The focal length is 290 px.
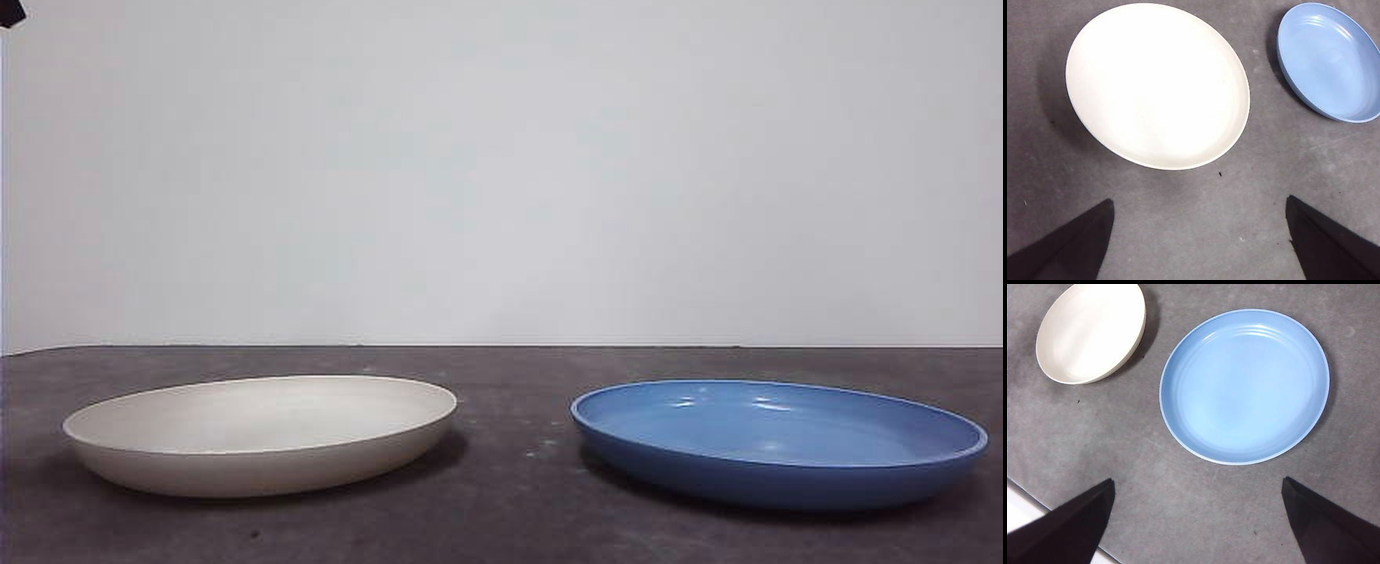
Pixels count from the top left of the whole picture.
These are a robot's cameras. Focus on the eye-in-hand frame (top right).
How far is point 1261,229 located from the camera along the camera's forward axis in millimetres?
324

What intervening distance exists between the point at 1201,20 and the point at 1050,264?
339 mm

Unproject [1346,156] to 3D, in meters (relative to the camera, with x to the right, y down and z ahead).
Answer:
(0.213, 0.023, 0.399)

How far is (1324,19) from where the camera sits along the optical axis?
46.4cm

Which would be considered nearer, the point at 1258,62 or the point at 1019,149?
the point at 1019,149

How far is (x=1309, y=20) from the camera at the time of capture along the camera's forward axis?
1.490ft

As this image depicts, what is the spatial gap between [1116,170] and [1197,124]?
0.104m

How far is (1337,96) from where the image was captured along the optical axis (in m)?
0.428

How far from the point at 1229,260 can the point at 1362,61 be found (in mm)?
386

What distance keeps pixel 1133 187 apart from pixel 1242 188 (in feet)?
0.406

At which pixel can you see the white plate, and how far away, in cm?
(1157, 85), 34.0 cm

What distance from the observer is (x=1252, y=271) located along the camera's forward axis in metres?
0.305

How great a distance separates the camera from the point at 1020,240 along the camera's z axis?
251 millimetres

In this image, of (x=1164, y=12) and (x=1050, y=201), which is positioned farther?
(x=1164, y=12)

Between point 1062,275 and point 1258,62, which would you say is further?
point 1258,62

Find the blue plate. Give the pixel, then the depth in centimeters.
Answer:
(1333, 61), 45.0 centimeters

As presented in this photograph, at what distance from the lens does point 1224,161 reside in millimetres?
337

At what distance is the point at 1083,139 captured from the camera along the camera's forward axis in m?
0.297

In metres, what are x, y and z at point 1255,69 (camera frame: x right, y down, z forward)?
(0.087, -0.099, 0.399)
